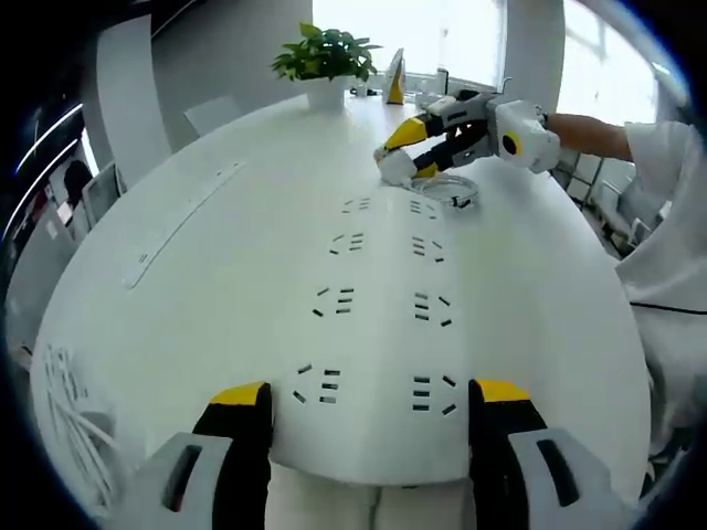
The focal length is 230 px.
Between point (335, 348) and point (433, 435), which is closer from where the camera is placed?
point (433, 435)

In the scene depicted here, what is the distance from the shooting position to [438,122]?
0.199m

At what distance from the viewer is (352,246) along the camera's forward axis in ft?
0.477

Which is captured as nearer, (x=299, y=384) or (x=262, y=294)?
(x=299, y=384)

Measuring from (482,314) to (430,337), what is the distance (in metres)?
0.063

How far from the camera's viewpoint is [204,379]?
0.115 meters

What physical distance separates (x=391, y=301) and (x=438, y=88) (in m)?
1.758

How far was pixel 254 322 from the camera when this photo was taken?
144 mm

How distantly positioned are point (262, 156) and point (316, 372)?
398mm

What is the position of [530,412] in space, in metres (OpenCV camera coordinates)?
(0.068, 0.056, 0.065)

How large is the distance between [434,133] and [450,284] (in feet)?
0.586

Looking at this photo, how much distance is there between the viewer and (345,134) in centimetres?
40.9

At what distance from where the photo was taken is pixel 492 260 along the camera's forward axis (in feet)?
0.582

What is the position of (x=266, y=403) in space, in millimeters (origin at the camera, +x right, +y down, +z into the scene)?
(-43, 57, 86)

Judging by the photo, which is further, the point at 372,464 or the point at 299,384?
the point at 299,384

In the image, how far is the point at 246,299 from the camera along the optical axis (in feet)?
0.513

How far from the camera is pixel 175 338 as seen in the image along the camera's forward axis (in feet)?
0.435

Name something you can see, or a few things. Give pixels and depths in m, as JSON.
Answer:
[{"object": "white tabletop", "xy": [199, 287], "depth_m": 0.164}, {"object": "power strip", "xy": [381, 304], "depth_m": 0.115}]
